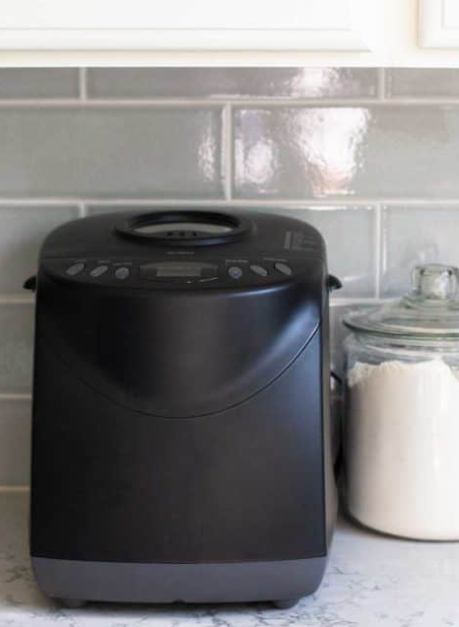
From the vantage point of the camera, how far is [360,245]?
128cm

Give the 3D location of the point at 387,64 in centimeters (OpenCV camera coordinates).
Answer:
(12, -20, 98)

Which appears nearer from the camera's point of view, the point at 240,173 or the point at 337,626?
the point at 337,626

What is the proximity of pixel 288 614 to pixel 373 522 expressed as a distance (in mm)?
192

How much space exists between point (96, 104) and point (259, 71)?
6.7 inches

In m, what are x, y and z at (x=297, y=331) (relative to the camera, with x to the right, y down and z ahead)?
(0.06, 0.01, 0.99)

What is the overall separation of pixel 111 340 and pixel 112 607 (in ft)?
0.75

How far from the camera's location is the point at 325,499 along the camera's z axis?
998mm

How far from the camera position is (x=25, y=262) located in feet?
4.23

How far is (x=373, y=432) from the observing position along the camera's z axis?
1146mm

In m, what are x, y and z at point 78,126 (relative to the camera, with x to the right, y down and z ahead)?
(-0.15, -0.19, 1.27)

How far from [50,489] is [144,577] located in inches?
4.0

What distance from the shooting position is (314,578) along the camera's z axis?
99 cm

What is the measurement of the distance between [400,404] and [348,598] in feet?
0.62

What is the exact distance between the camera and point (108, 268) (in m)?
1.02

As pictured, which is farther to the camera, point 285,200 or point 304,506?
point 285,200

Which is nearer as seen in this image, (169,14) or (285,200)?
(169,14)

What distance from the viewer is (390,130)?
127 centimetres

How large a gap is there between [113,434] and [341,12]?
1.22 feet

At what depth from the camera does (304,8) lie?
3.11 ft

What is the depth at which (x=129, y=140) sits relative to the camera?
1.27 m
